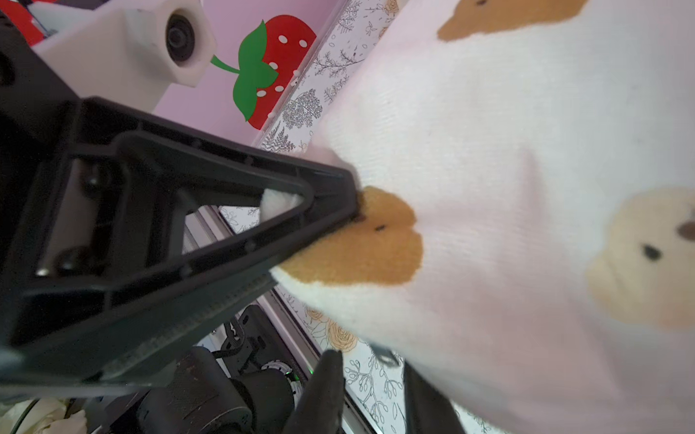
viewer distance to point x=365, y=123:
0.11 m.
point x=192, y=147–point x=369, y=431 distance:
0.30 m.
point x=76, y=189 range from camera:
0.09 m.
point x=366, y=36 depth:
0.42 m.
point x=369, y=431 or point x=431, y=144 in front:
Point x=431, y=144.
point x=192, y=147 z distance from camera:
0.10 m.
